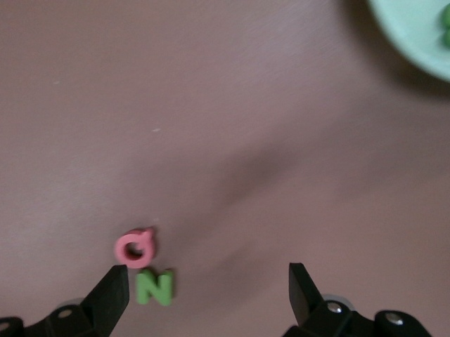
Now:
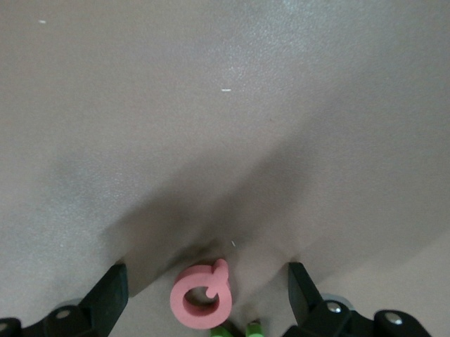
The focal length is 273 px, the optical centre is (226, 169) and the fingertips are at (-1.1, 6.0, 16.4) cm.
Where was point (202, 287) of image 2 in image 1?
[135, 242]
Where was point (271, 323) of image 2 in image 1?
[179, 271]
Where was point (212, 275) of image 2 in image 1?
[141, 236]
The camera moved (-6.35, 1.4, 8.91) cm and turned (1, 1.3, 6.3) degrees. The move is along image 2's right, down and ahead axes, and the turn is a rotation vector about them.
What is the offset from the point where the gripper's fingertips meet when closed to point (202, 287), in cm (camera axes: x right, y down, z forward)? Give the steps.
In image 1: (135, 242)
Lens distortion: small
Without the rotation = (135, 242) rotated by (-1, -1.3, -6.3) degrees = (137, 258)
Parallax in x = 137 − 202 = -65 px
Pixels from centre = 137 − 226 = -89 px
Depth = (focal length × move right − pixels from centre × move ahead) ÷ parallax = (273 × (-6.35) − (-89) × 8.91) ÷ (-65) = (-1733.55 − (-792.99)) ÷ (-65) = -940.56 ÷ (-65) = 14.5 cm
Right of the camera = (x − centre x) × depth ÷ focal length = (202 − 226) × 14.5 ÷ 273 = -1.3 cm
Down from the camera = (y − centre y) × depth ÷ focal length = (287 − 169) × 14.5 ÷ 273 = 6.3 cm
From the fingertips = (right, down, depth) − fingertips = (-1.3, 6.3, 14.5) − (-1.1, 6.0, 16.4) = (-0.2, 0.3, -1.9) cm
Between the fingers? yes
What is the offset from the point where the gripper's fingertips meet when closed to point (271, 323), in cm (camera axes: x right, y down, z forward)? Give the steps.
In image 1: (179, 271)
Lens distortion: small
Without the rotation = (179, 271) rotated by (-1, -1.3, -6.3) degrees = (184, 282)
Parallax in x = 184 − 271 = -87 px
Pixels from centre = 184 − 226 = -42 px
Depth = (focal length × move right − pixels from centre × move ahead) ÷ parallax = (273 × (-6.35) − (-42) × 8.91) ÷ (-87) = (-1733.55 − (-374.22)) ÷ (-87) = -1359.33 ÷ (-87) = 15.6 cm
Right of the camera = (x − centre x) × depth ÷ focal length = (271 − 226) × 15.6 ÷ 273 = 2.6 cm
Down from the camera = (y − centre y) × depth ÷ focal length = (323 − 169) × 15.6 ÷ 273 = 8.8 cm
From the fingertips = (right, down, depth) − fingertips = (2.6, 8.8, 15.6) − (-1.1, 6.0, 16.4) = (3.7, 2.8, -0.8) cm
Between the fingers? no
